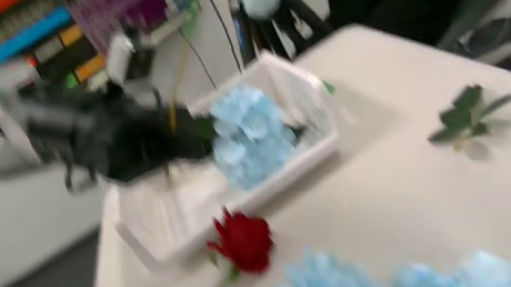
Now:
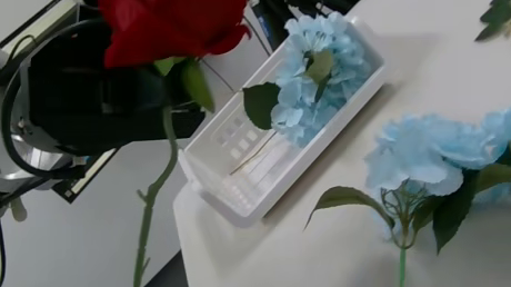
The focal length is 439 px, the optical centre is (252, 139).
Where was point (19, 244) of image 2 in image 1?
out of view
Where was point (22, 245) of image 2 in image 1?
out of view
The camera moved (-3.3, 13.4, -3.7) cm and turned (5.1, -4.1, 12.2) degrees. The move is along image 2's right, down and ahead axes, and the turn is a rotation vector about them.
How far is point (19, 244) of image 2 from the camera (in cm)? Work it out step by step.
Match in image 1: out of view, so can't triangulate
Depth by eye ~ 235.8 cm
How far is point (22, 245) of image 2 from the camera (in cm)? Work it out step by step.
Match in image 1: out of view, so can't triangulate
Depth by eye ~ 236.5 cm
